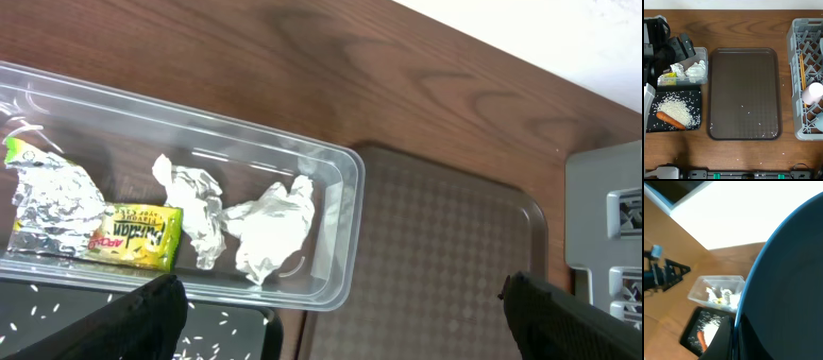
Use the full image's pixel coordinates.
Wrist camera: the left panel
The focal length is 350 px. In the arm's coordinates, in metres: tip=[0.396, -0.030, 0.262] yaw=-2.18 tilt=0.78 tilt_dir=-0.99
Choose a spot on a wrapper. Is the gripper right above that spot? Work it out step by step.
Wrapper: at (132, 233)
Spot straight below the gripper: (250, 267)
Offset right in the image ~ -0.102 m
Offset up in the image ~ 0.028 m
Image right, in the arm's axes = (cos(yaw), sin(yaw)) = (cos(-2.18), sin(-2.18)) = (-0.572, -0.820)
Image up, in the arm's axes = (-sin(yaw), cos(yaw)) = (0.820, -0.572)
Move = offset right * image right + offset up * image up = -0.102 * (-0.572, -0.820) + 0.028 * (0.820, -0.572) = (0.081, 0.068) m
Target = tip + move = (0.396, -0.030) + (0.081, 0.068) = (0.477, 0.038) m
Distance to move = sqrt(0.081**2 + 0.068**2) = 0.106 m
Lined up (within 0.02 m)? 0.106 >= 0.02, so no
